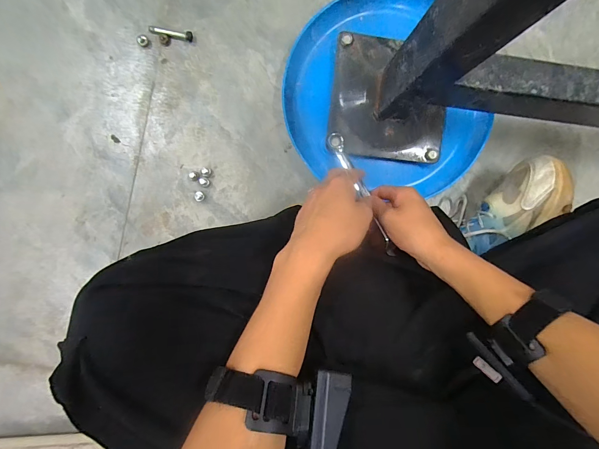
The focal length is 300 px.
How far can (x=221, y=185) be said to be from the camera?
0.440 m

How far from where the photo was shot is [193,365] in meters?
0.234

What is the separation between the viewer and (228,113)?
0.433 metres

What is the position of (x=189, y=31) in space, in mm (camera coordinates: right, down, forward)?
(-153, -269, 419)

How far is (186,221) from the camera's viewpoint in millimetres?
441

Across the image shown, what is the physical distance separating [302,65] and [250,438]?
0.430 meters

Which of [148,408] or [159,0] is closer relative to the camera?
[148,408]

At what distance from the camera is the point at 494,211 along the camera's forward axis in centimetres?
39.5

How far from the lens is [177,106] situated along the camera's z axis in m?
0.433

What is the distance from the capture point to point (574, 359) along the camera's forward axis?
0.709ft

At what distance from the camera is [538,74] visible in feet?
1.056

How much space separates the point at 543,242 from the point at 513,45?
31.8cm

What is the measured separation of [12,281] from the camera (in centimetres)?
43.1

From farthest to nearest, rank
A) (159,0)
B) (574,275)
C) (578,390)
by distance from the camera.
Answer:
(159,0)
(574,275)
(578,390)

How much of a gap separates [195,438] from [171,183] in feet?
1.086

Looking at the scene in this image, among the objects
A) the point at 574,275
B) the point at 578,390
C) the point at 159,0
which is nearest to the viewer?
the point at 578,390

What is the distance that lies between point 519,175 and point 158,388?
461 millimetres

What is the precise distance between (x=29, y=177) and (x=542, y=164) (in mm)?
688

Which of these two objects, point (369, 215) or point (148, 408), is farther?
point (369, 215)

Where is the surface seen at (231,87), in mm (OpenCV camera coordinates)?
(-98, -198, 433)

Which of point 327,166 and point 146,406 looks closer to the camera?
point 146,406

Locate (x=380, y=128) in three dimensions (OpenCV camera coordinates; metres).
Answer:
(0.112, -0.132, 0.415)

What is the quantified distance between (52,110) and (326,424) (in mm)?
519
